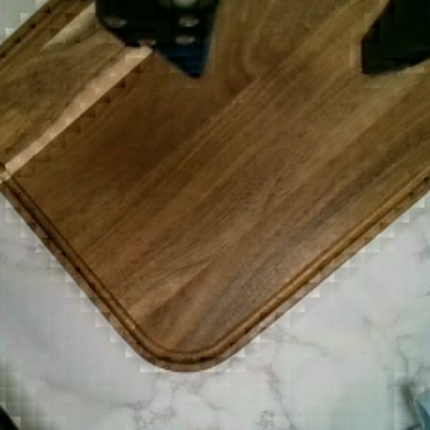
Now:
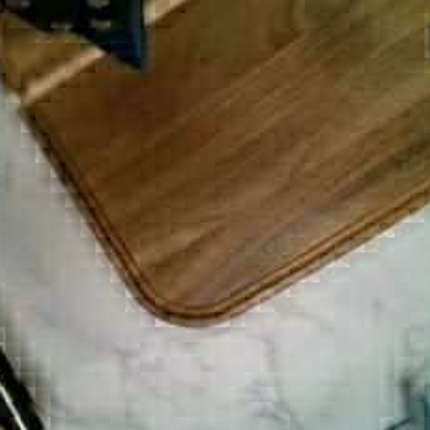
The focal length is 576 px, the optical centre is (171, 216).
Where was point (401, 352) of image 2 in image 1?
[395, 362]
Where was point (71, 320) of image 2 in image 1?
[79, 381]
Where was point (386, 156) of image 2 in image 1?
[349, 180]
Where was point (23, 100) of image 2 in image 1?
[1, 177]
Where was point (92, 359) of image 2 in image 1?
[104, 416]
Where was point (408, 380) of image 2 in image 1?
[408, 387]
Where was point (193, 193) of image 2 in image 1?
[175, 242]
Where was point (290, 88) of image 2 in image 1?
[250, 130]
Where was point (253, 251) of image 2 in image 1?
[240, 288]
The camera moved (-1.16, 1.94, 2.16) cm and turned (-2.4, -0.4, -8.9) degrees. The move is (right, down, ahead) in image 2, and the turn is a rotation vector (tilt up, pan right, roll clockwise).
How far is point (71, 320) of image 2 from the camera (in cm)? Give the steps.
In image 1: (79, 381)
Lens distortion: small
Corrected for the turn = (79, 381) rotated by (2.4, 0.4, 8.9) degrees = (62, 339)
Parallax in y = 339 − 320 = 19 px
Pixels from centre = 339 − 216 = 123 px
Depth = (focal length × move down − pixels from centre × move ahead) / parallax = (576 × 1.94 − 123 × 2.16) / 19 = (1117.44 − 265.68) / 19 = 851.76 / 19 = 44.8 cm
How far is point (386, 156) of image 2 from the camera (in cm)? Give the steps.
In image 1: (349, 180)
Lens distortion: small
Corrected for the turn = (349, 180) rotated by (2.4, 0.4, 8.9) degrees = (359, 184)
Parallax in y = 184 − 156 = 28 px
Pixels from centre = 184 − 216 = -32 px
Depth = (focal length × move down − pixels from centre × move ahead) / parallax = (576 × 1.94 − (-32) × 2.16) / 28 = (1117.44 − (-69.12)) / 28 = 1186.56 / 28 = 42.4 cm
